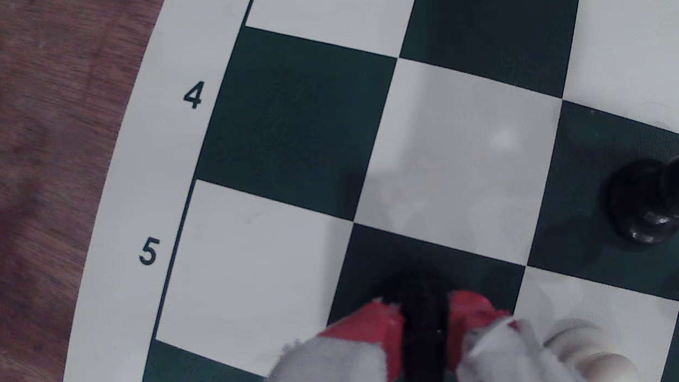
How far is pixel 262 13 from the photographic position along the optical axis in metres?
0.152

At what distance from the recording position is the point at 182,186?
149mm

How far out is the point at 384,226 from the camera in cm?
14.1

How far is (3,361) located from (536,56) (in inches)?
6.01

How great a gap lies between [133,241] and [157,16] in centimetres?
5.6

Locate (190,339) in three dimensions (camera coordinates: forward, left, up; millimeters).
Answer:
(144, 33, -33)

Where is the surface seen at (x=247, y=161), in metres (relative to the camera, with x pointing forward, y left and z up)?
(0.147, 0.020, 0.006)

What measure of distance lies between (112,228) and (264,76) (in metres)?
0.050

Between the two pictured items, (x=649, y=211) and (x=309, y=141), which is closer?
(x=649, y=211)

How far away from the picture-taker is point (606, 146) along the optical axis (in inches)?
5.42

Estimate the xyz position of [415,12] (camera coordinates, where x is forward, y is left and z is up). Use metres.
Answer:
(0.148, -0.017, 0.040)

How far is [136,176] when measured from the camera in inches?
5.93

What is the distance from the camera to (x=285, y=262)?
0.143 meters

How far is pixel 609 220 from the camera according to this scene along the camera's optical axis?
0.135 m

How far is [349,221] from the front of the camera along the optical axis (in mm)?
143

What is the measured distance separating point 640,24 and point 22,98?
0.515 feet

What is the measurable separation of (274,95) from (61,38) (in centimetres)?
6.4

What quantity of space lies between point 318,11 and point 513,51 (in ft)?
0.148

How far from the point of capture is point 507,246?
0.451ft

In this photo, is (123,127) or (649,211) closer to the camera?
(649,211)
